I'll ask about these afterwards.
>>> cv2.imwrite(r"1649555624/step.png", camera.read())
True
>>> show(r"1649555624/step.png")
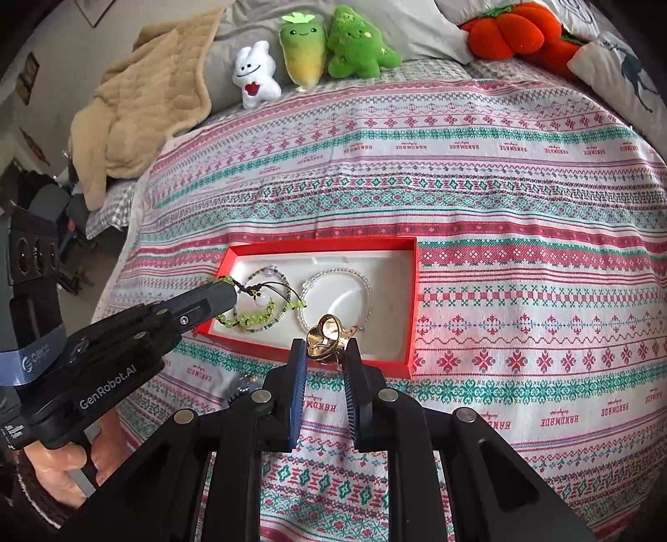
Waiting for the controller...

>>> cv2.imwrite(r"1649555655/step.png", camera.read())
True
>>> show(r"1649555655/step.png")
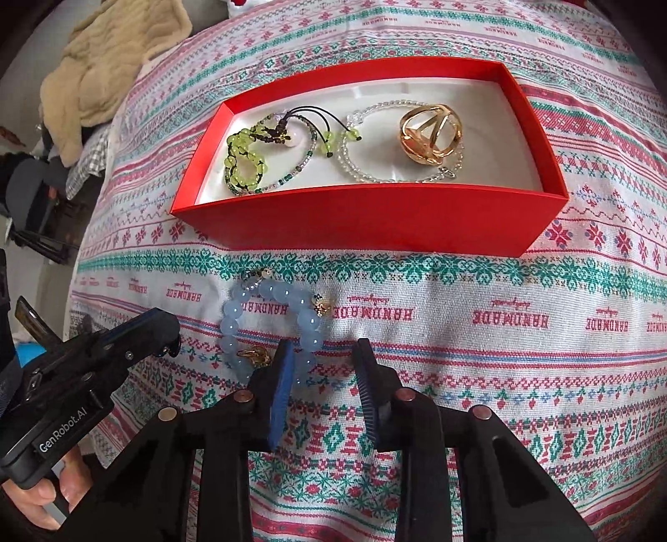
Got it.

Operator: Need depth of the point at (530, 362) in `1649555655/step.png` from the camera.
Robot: 0.090 metres
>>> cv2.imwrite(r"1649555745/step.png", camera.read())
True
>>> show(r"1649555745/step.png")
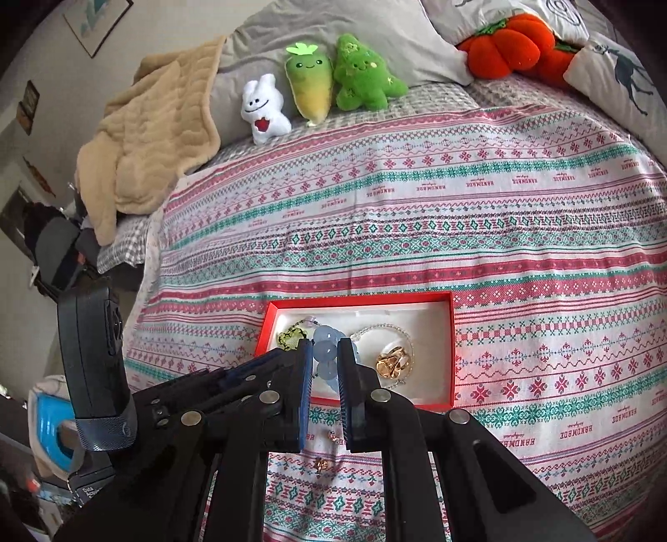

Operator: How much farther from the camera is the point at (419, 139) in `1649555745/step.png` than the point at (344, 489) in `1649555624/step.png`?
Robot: 0.187 metres
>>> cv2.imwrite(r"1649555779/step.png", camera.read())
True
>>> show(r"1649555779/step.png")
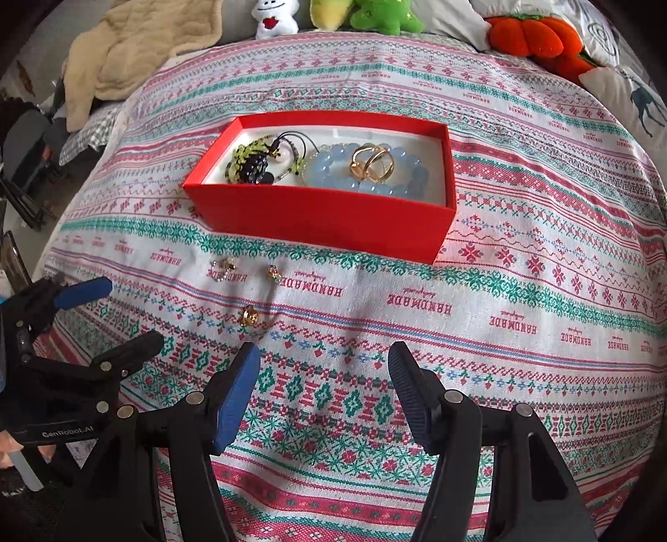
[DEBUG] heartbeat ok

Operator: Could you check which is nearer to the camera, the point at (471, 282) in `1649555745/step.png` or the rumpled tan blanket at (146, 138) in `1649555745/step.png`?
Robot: the point at (471, 282) in `1649555745/step.png`
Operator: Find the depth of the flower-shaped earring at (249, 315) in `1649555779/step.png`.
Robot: 0.169 metres
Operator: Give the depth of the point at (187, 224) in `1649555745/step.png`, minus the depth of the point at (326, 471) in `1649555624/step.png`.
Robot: 0.373 metres
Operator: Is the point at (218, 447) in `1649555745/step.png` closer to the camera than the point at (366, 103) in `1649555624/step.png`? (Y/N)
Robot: Y
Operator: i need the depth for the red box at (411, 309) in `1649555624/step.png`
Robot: 0.154 metres
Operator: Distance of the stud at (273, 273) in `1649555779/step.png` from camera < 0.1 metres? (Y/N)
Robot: N
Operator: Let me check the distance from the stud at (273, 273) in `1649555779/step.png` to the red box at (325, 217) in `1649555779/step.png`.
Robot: 0.054 metres
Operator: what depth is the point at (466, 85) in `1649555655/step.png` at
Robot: 0.092 metres
